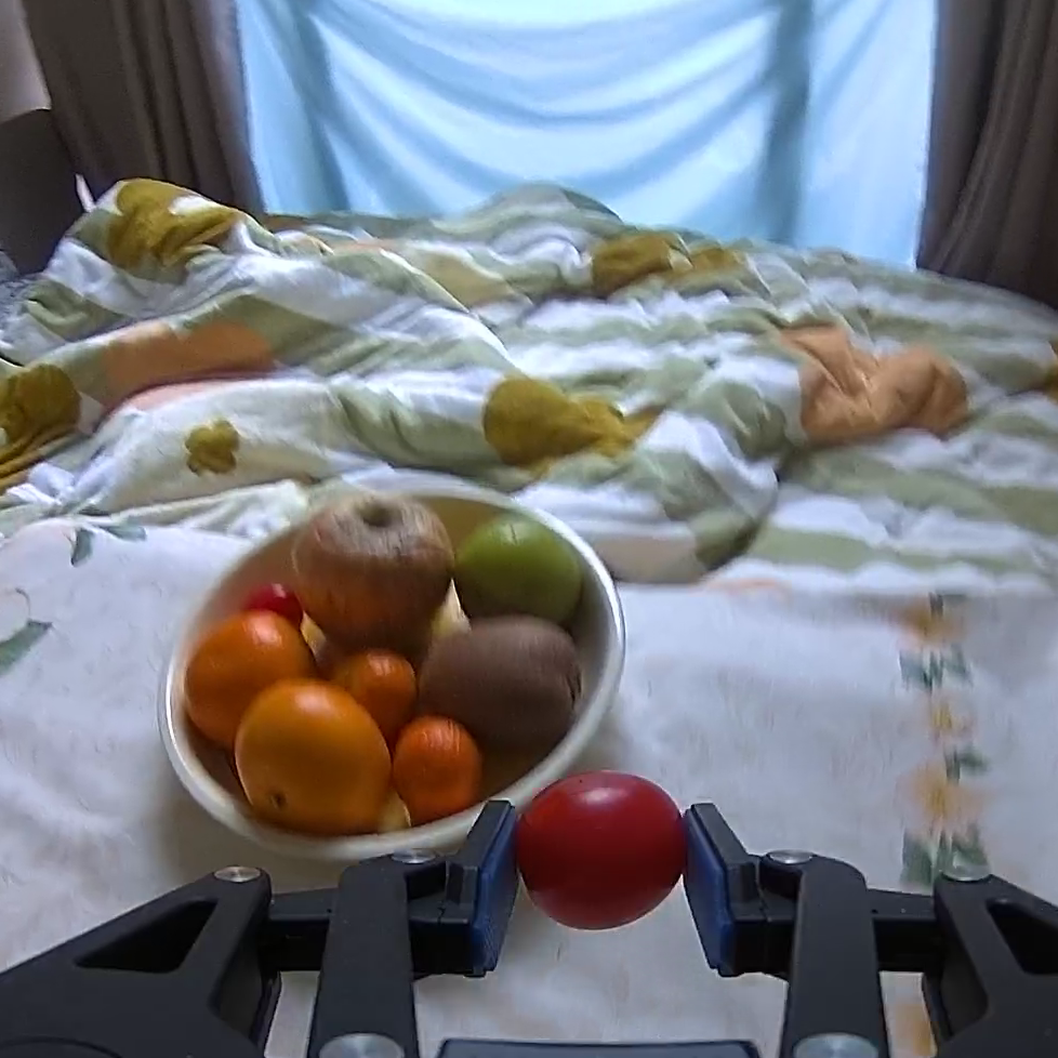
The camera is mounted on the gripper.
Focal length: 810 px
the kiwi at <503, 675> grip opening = 6 centimetres
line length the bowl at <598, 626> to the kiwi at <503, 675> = 5 centimetres
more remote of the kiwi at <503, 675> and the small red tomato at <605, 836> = The kiwi
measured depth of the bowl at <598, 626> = 32 centimetres
